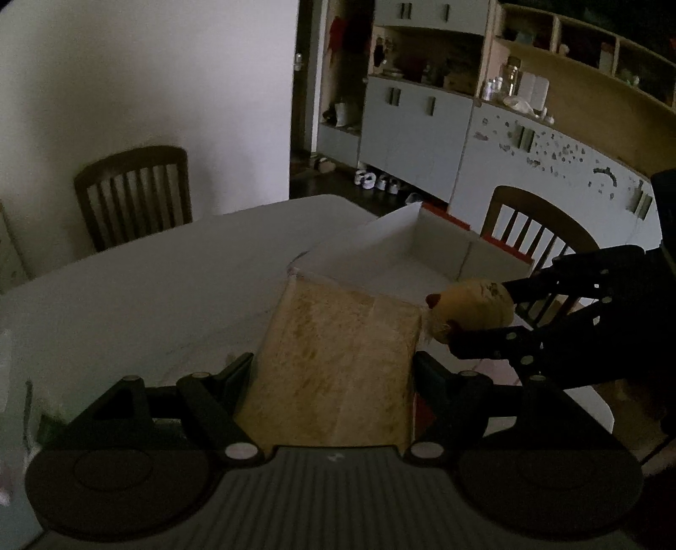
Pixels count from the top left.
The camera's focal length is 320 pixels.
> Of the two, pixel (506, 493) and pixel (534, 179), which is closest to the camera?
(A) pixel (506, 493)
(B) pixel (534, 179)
A
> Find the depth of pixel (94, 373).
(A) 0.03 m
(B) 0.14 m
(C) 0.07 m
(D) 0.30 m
D
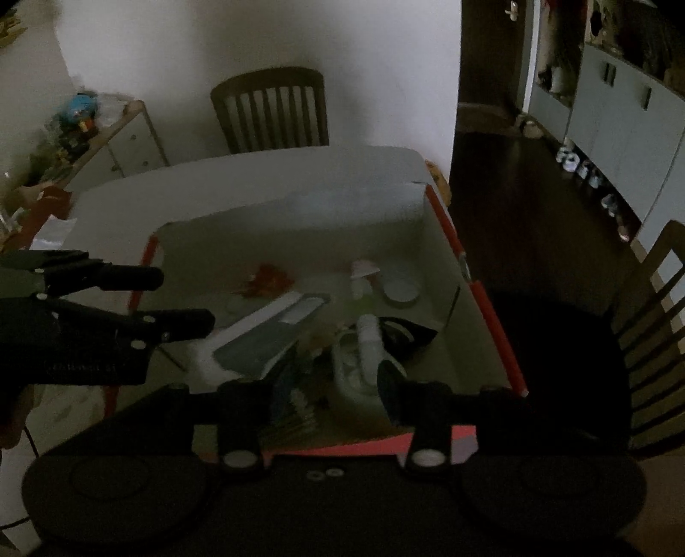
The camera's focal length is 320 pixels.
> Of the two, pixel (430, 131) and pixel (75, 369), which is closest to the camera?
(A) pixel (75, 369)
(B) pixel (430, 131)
A
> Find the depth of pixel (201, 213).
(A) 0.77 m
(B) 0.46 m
B
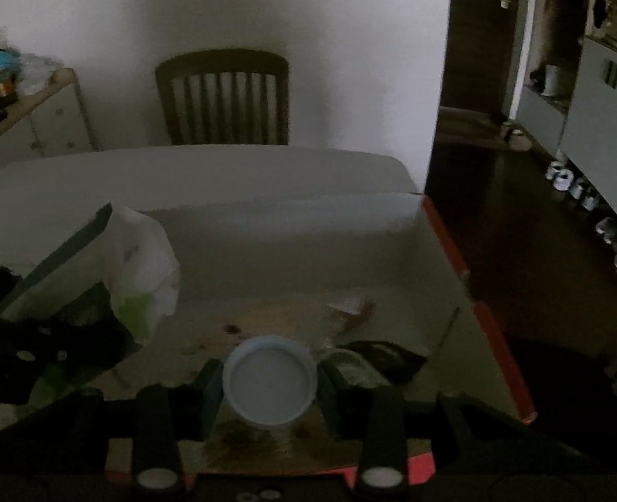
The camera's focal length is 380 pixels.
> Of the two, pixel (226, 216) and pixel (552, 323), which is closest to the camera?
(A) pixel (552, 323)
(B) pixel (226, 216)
B
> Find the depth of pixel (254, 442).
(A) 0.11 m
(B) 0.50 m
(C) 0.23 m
C
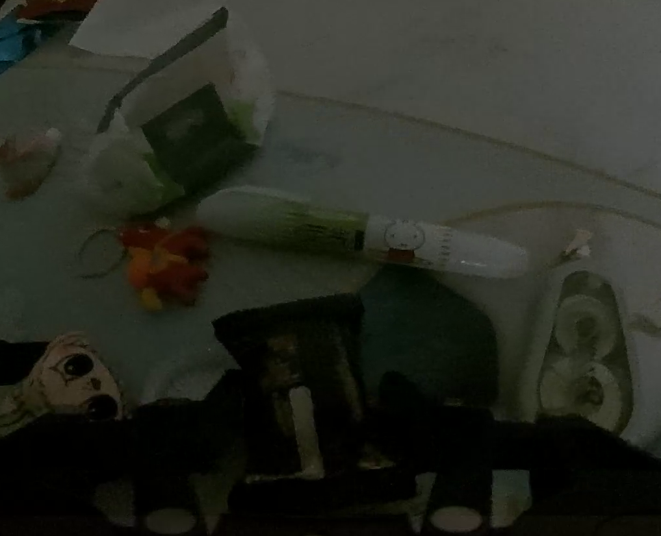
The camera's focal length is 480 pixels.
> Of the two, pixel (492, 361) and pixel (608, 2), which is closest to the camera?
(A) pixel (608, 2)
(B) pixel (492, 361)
B
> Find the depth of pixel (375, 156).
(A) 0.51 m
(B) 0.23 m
B
